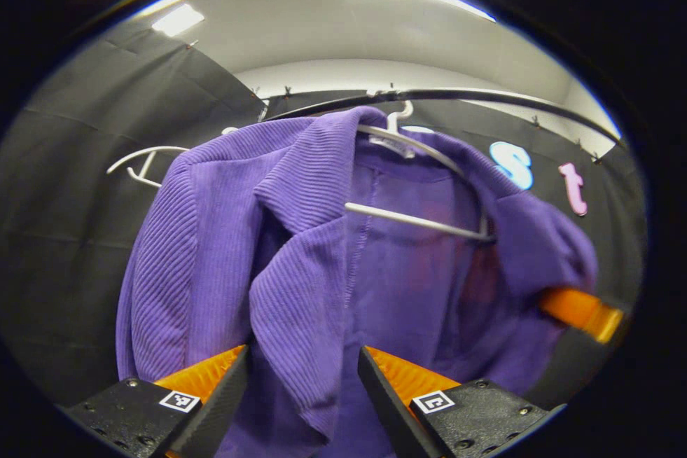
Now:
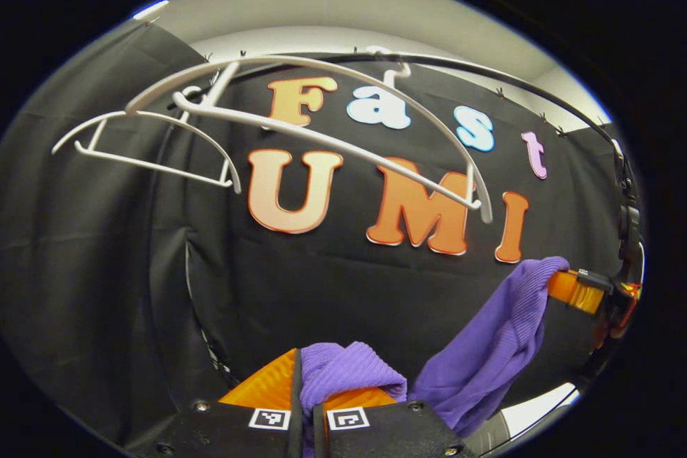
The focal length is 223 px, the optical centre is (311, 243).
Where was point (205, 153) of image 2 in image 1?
hidden
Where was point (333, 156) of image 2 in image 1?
hidden
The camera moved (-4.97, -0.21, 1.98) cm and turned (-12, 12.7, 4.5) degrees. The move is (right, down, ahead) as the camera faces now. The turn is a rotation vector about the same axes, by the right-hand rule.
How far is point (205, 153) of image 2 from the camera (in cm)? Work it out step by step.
In image 1: hidden, so can't triangulate
Estimated depth ≈ 70.4 cm
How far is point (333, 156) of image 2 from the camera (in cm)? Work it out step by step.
In image 1: hidden, so can't triangulate
Estimated depth ≈ 66.6 cm
